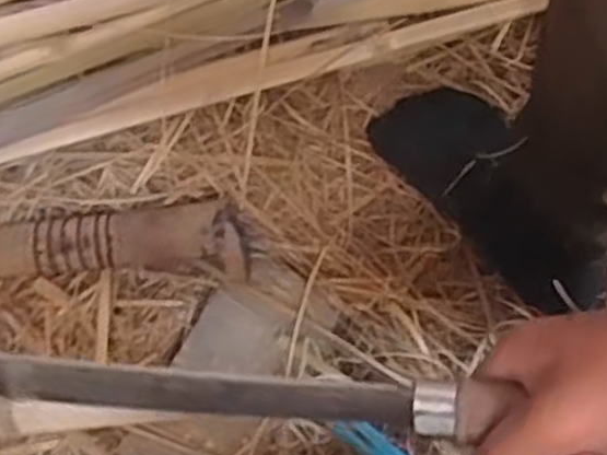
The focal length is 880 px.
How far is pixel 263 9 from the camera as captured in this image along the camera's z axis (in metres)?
0.75

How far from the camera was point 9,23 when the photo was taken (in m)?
0.81

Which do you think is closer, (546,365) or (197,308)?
(546,365)

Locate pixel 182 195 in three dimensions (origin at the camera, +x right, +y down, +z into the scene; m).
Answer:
(-0.107, -0.031, 0.814)

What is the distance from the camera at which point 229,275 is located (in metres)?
0.77

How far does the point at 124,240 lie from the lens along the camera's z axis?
0.78 metres

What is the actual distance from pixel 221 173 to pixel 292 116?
81mm

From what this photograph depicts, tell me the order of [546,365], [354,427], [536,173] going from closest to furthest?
[546,365] < [536,173] < [354,427]

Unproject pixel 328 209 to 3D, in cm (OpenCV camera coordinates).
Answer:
(2.4, -1.7, 81.0)

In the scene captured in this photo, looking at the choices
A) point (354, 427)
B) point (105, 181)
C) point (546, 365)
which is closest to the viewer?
point (546, 365)

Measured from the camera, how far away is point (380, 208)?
0.81 metres

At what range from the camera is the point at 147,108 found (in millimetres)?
797

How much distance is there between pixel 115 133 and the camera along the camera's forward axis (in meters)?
0.82

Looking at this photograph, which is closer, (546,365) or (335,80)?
(546,365)

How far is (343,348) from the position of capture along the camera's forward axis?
75.6cm

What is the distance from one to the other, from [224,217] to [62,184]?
0.574 feet

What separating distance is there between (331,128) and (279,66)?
0.253 ft

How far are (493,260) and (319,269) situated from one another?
15.6cm

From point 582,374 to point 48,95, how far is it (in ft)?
2.00

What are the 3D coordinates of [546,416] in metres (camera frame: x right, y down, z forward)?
(0.096, 0.074, 0.344)

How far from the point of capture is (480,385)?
382mm

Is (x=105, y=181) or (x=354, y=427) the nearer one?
(x=354, y=427)

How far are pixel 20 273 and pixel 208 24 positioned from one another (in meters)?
0.28
